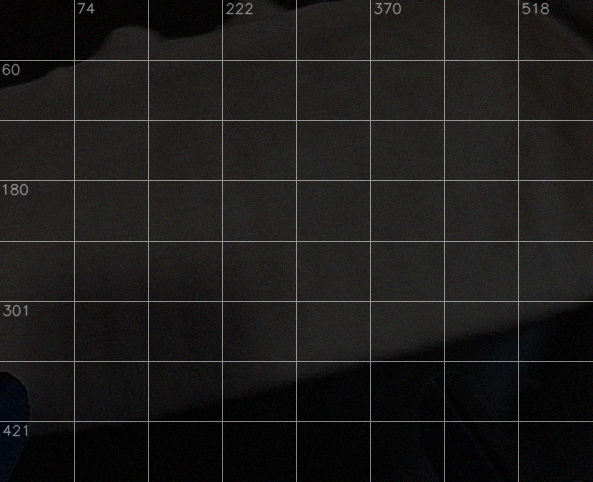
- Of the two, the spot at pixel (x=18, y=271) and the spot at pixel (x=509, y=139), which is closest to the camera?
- the spot at pixel (x=18, y=271)
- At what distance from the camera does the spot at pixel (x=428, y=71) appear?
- 11.2 inches
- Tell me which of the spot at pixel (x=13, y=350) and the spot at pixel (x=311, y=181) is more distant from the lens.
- the spot at pixel (x=311, y=181)
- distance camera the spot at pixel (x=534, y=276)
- 8.9 inches
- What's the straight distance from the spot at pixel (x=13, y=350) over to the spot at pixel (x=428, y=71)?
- 9.7 inches
